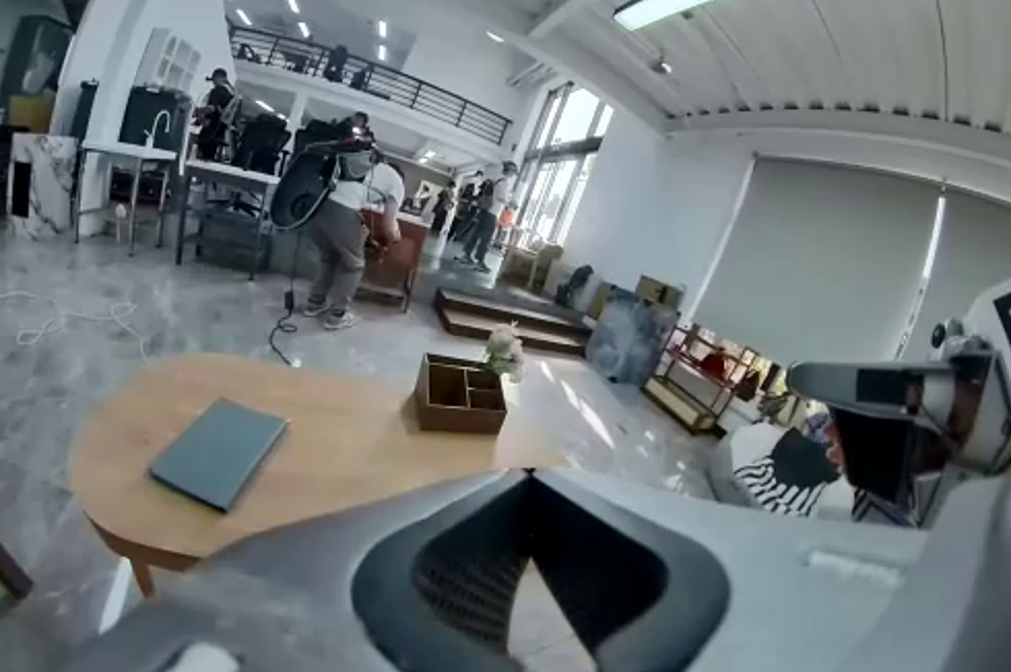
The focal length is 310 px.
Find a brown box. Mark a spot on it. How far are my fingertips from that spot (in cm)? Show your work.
Where the fingertips would meet: at (543, 450), depth ≈ 11.0 cm
Brown box: at (459, 396), depth ≈ 72.1 cm
Forward = object depth - fingertip depth = 72.1 - 11.0 = 61.1 cm
Right of the fingertips ≈ -16.0 cm
Down from the fingertips ≈ 15.9 cm
Total distance = sqrt(forward^2 + right^2 + down^2) = sqrt(61.1^2 + (-16.0)^2 + 15.9^2) = 65.1 cm
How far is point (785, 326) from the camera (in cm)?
202.4
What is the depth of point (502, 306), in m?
2.980
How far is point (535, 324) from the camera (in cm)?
300.9
